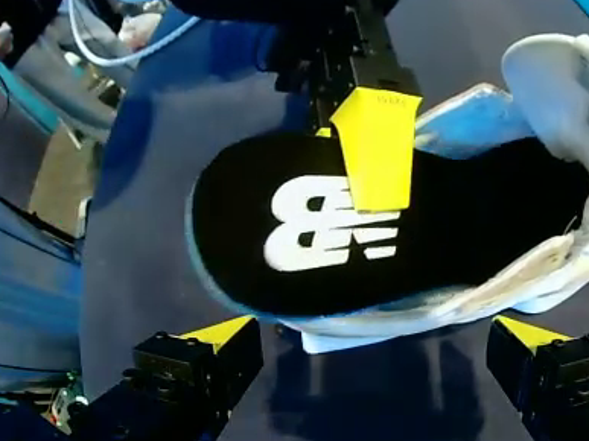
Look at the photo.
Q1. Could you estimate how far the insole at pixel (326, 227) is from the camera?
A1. 0.097 m

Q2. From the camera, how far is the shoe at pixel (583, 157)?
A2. 0.081 m

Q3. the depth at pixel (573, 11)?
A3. 0.244 m

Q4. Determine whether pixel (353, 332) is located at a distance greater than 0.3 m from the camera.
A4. no

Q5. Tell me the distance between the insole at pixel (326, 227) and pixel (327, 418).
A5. 0.152 m

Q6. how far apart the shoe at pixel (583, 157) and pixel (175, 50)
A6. 0.427 m

